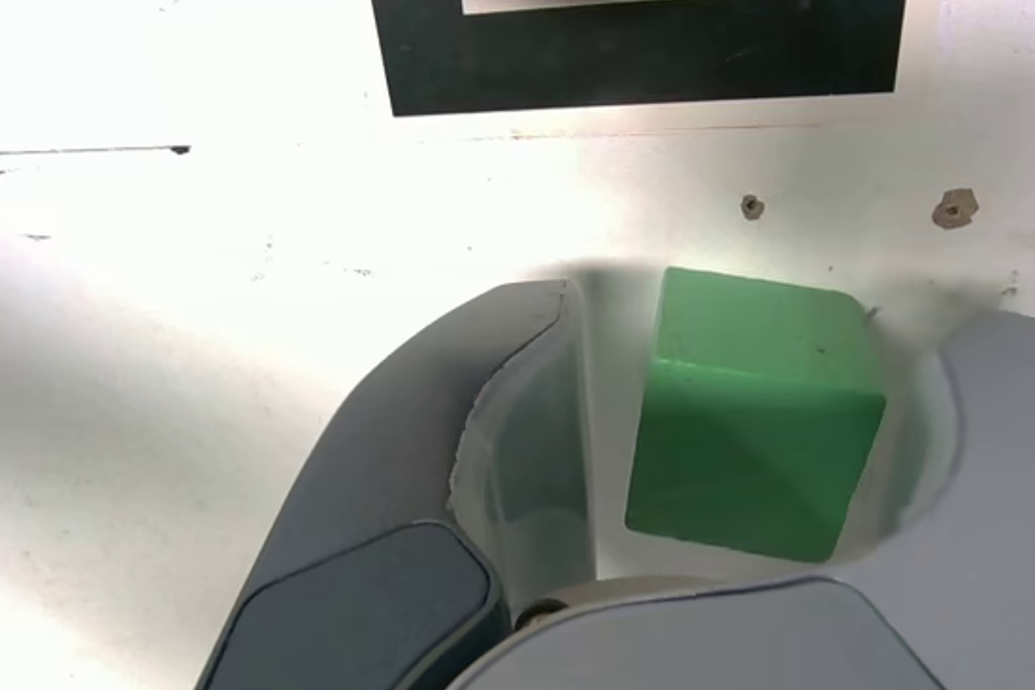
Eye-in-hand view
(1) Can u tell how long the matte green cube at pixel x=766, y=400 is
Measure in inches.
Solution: around 2.1 in
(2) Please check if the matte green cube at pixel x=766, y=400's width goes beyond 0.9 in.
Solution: Yep.
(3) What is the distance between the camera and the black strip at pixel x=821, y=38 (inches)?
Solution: 5.2 in from the camera.
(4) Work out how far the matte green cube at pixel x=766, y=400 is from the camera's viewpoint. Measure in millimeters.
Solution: That's 120 mm.
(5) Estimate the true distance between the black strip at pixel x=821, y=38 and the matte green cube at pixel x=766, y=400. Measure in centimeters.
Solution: Roughly 6.7 cm in a straight line.
